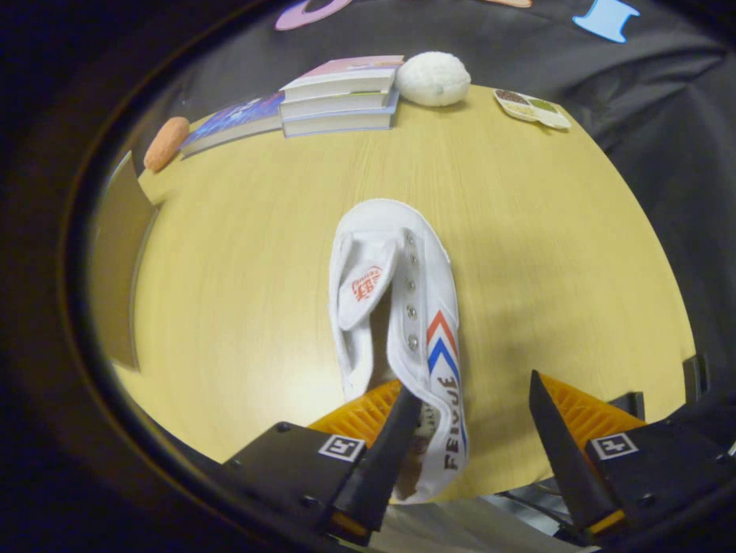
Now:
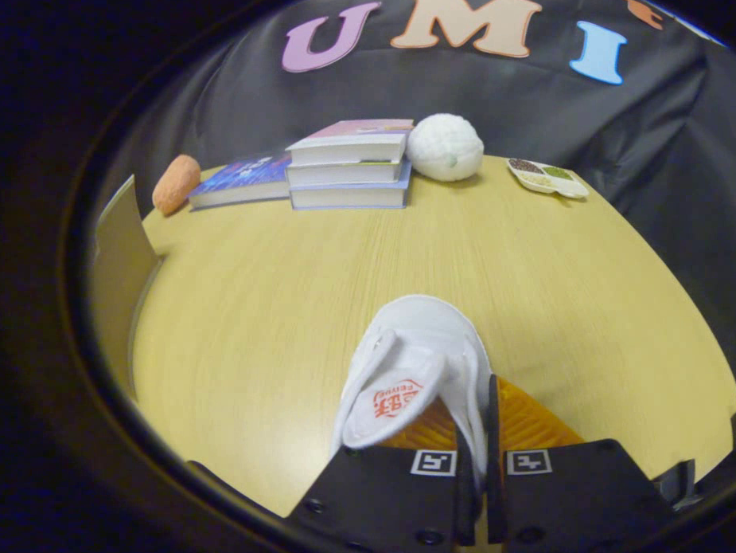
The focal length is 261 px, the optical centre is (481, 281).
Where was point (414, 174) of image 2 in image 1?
[401, 101]
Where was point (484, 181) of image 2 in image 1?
[468, 107]
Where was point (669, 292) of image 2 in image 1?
[635, 226]
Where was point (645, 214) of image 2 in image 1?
[629, 156]
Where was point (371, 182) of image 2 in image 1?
[360, 109]
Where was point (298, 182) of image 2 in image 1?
[290, 115]
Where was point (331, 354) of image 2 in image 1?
[324, 259]
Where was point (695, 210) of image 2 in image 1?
[679, 162]
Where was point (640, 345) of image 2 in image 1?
[598, 266]
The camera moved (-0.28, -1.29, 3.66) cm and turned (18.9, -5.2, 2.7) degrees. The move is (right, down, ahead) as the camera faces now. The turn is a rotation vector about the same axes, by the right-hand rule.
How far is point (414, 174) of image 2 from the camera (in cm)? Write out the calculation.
In image 1: (401, 101)
Lens distortion: too large to triangulate
Depth by eye ≈ 43.5 cm
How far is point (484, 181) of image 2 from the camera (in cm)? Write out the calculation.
In image 1: (468, 107)
Lens distortion: too large to triangulate
Depth by eye ≈ 46.5 cm
